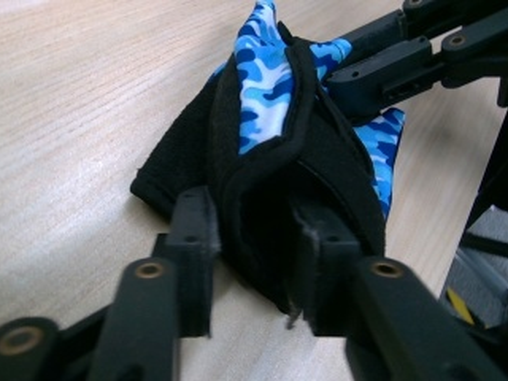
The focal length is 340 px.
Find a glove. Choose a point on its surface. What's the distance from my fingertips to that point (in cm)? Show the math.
Where the fingertips would meet: at (250, 210), depth ~ 11.2 cm
Glove: at (259, 138), depth ~ 8.4 cm
Ahead = object depth - fingertip depth = 8.4 - 11.2 = -2.8 cm
Right of the fingertips ~ 0.0 cm
Down from the fingertips ~ -1.9 cm
Distance = sqrt(ahead**2 + right**2 + down**2) = sqrt((-2.8)**2 + 0.0**2 + (-1.9)**2) = 3.4 cm
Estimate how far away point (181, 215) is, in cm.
8.3
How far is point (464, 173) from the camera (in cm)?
19.4
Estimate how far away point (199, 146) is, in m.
0.100
